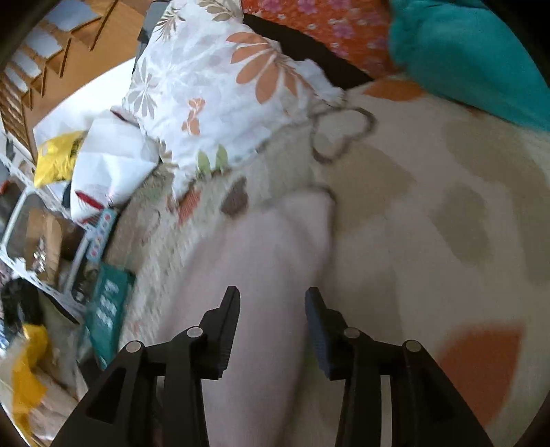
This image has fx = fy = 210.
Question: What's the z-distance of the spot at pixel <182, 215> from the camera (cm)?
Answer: 43.8 centimetres

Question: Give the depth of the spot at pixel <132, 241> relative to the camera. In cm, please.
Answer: 58.4 centimetres

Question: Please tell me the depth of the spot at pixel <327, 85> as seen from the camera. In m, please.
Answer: 0.287 metres

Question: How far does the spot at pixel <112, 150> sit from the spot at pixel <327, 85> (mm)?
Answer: 673 millimetres

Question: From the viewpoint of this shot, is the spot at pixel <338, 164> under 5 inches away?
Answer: no

